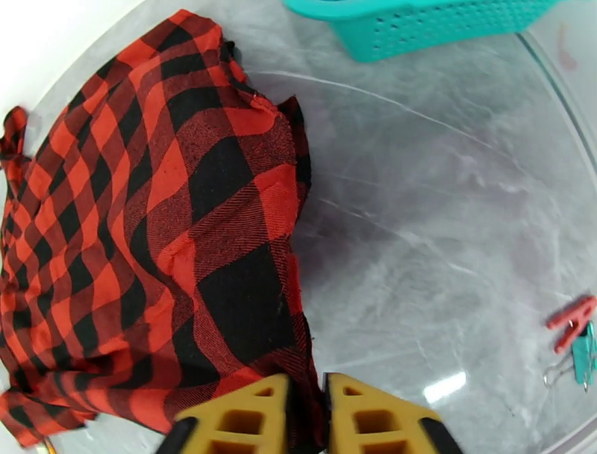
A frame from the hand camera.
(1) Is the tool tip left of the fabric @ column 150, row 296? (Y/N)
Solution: N
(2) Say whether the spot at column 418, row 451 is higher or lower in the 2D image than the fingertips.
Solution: Lower
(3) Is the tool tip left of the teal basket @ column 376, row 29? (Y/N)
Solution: Y
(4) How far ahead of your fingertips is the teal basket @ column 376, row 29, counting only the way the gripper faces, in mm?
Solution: Roughly 155 mm
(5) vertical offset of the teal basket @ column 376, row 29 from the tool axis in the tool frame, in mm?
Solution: 122 mm up
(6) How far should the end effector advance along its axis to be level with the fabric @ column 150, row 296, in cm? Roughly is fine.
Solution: Roughly 12 cm
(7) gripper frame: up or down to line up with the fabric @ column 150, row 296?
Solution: Down
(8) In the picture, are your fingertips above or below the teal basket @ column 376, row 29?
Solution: Below
